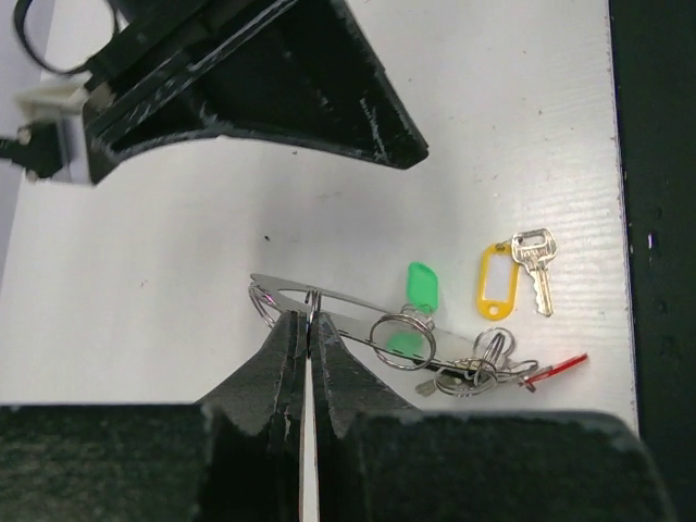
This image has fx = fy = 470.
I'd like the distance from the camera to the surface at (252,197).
approx. 43.7cm
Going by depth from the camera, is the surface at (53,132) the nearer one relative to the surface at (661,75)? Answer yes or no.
yes
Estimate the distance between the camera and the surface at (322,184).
approx. 40.0cm
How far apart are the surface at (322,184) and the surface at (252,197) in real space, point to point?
approx. 7.7cm
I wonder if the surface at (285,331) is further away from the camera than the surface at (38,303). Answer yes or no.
no
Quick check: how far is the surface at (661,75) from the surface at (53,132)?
approx. 33.7cm
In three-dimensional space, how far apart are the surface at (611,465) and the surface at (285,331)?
approx. 9.4cm
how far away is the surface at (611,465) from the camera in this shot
approx. 3.2cm
